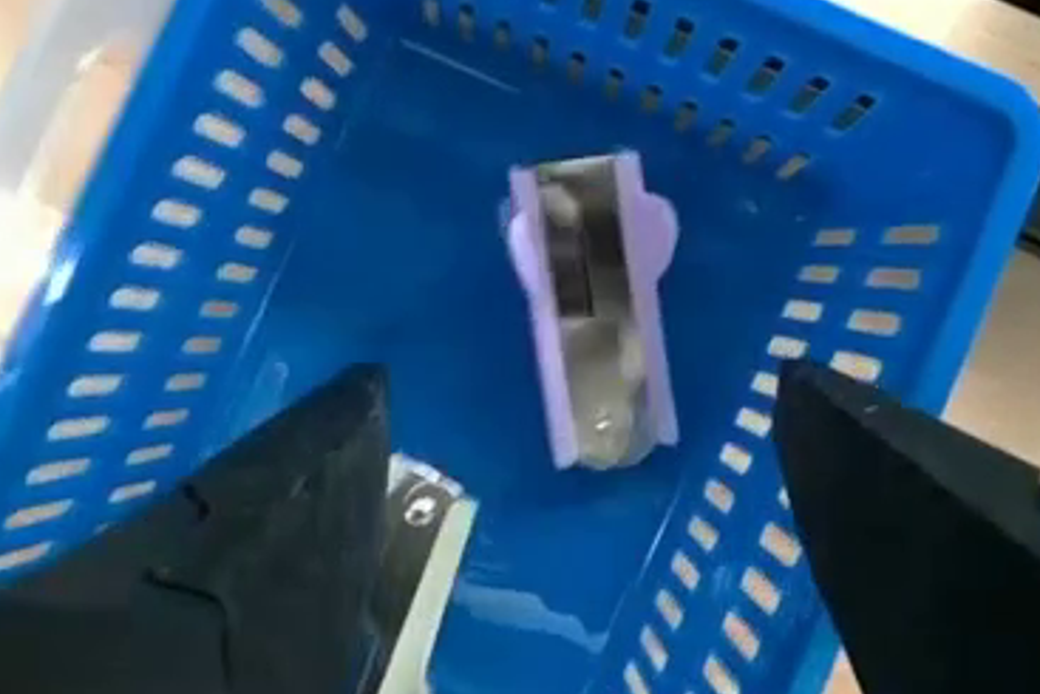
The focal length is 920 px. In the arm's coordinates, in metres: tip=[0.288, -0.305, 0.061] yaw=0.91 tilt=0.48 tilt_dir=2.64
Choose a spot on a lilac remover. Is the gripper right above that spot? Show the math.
Lilac remover: pixel (585, 307)
Spot straight below the gripper: (593, 380)
Gap right in the image: about -0.002 m
Gap up in the image: about 0.012 m
Image right, in the arm's axes = (cos(yaw), sin(yaw)) = (cos(0.91), sin(0.91)) = (0.614, 0.790)
Image up, in the arm's axes = (-sin(yaw), cos(yaw)) = (-0.790, 0.614)
Move = gap right * image right + gap up * image up = -0.002 * (0.614, 0.790) + 0.012 * (-0.790, 0.614) = (-0.011, 0.006) m
Goal = tip + move = (0.288, -0.305) + (-0.011, 0.006) = (0.277, -0.299) m
Distance to move = sqrt((-0.011)^2 + 0.006^2) = 0.013 m
Lined up (within 0.02 m)? 0.013 < 0.02, so yes
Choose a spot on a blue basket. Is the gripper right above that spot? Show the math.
Blue basket: pixel (865, 97)
Spot straight below the gripper: (593, 380)
Gap right in the image: about 0.039 m
Gap up in the image: about 0.041 m
Image right, in the arm's axes = (cos(yaw), sin(yaw)) = (cos(0.91), sin(0.91)) = (0.614, 0.790)
Image up, in the arm's axes = (-sin(yaw), cos(yaw)) = (-0.790, 0.614)
Move = gap right * image right + gap up * image up = 0.039 * (0.614, 0.790) + 0.041 * (-0.790, 0.614) = (-0.008, 0.056) m
Goal = tip + move = (0.288, -0.305) + (-0.008, 0.056) = (0.280, -0.249) m
Distance to move = sqrt((-0.008)^2 + 0.056^2) = 0.057 m
Lined up (within 0.02 m)? 0.057 >= 0.02, so no
